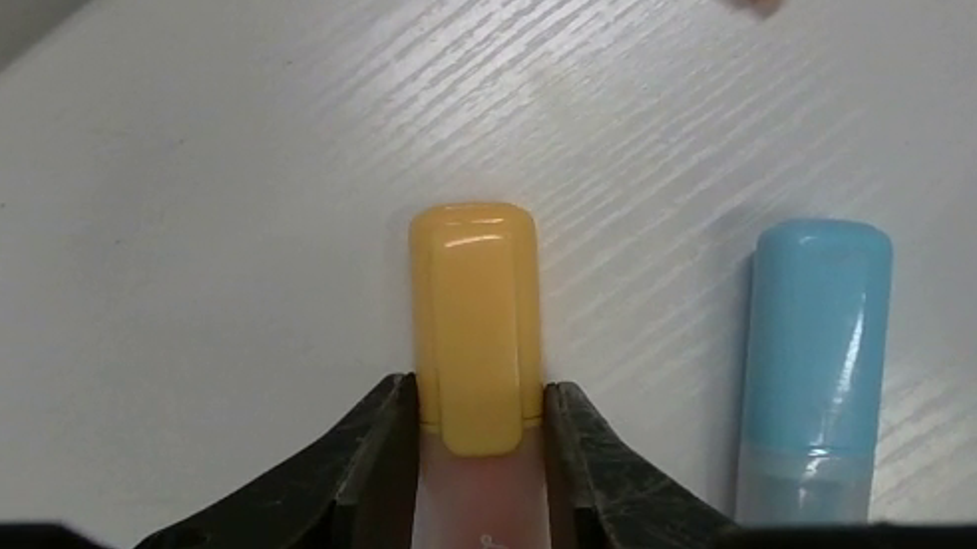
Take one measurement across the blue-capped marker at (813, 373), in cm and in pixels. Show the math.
Physical size ≈ 2.3 cm
Edges: (748, 369), (882, 379)
Apparent size = sqrt((882 - 748)^2 + (379 - 369)^2) = 134 px
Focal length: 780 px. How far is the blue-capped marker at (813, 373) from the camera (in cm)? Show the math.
Depth = focal length * physical size / apparent size = 780 * 2.3 / 134 = 13.4 cm
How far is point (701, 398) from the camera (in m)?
0.152
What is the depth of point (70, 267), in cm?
15.4
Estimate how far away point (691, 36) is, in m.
0.151
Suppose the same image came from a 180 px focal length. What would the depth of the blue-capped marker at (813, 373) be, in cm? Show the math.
Depth = focal length * physical size / apparent size = 180 * 2.3 / 134 = 3.1 cm
